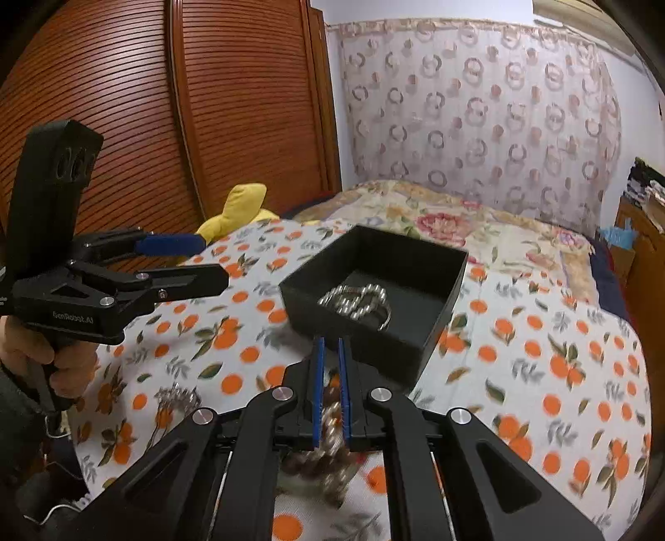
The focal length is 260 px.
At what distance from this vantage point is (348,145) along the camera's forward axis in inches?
81.54

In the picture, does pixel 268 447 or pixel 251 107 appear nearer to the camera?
pixel 268 447

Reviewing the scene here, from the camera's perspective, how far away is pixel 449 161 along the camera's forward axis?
1.670 meters

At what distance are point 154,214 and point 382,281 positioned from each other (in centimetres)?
78.7

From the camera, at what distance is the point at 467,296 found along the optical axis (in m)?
0.251

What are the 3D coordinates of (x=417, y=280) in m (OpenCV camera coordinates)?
(0.094, -0.001, 0.265)

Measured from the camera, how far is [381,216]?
3.523ft

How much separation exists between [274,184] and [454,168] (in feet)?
4.688

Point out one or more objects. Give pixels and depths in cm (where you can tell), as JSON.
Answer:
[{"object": "pearl bracelet", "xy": [357, 299]}, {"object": "black open box", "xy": [395, 347], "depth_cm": 15.9}, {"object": "yellow plush toy", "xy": [241, 208], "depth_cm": 60.3}, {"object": "blurred brown beaded bracelet", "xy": [328, 433]}, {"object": "silver ornament", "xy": [176, 399], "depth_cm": 18.4}, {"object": "wooden wardrobe", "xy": [166, 125], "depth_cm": 59.8}]

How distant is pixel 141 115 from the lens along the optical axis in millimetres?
510

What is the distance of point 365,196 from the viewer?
119.7 cm

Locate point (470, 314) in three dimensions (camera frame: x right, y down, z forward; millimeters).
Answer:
(141, 34, 231)

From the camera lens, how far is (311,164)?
1.196 metres

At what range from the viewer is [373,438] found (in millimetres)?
63

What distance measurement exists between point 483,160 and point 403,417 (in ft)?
6.711

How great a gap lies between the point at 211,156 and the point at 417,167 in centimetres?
164.8

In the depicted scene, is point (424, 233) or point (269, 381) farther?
point (424, 233)

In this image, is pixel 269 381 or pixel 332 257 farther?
pixel 332 257
